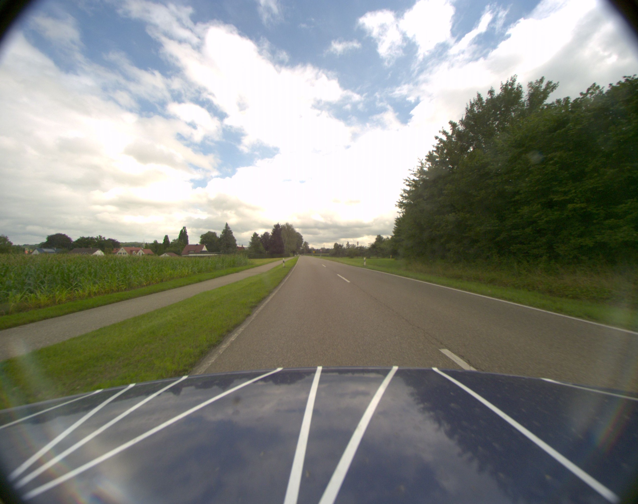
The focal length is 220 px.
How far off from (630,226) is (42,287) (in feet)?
70.2

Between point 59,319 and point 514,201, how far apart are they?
16640 mm

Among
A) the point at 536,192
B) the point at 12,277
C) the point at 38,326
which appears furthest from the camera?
the point at 12,277

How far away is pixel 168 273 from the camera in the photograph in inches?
554

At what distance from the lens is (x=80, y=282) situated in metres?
10.2

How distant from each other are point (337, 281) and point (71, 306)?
1086 centimetres

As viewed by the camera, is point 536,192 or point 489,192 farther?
point 489,192

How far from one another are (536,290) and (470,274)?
184 inches

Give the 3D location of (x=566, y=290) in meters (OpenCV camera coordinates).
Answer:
(7.49, 1.09, 6.83)

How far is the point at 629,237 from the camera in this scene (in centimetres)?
622

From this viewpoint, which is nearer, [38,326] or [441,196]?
[38,326]

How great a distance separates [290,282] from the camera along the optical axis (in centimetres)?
1245

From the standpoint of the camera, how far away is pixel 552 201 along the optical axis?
27.7ft

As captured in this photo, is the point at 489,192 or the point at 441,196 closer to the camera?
the point at 489,192

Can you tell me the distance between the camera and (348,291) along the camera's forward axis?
905cm

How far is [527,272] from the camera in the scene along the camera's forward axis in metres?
10.3

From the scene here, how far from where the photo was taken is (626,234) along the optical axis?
632 cm

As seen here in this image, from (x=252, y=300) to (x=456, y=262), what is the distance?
14659 mm

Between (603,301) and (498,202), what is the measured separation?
251 inches

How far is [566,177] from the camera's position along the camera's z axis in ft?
26.2

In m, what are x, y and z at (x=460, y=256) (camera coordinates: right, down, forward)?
(9.78, 0.16, 15.61)

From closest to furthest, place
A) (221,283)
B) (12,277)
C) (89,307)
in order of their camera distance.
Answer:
(89,307) → (12,277) → (221,283)

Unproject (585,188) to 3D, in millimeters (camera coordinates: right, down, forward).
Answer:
(9291, -2317, 7857)
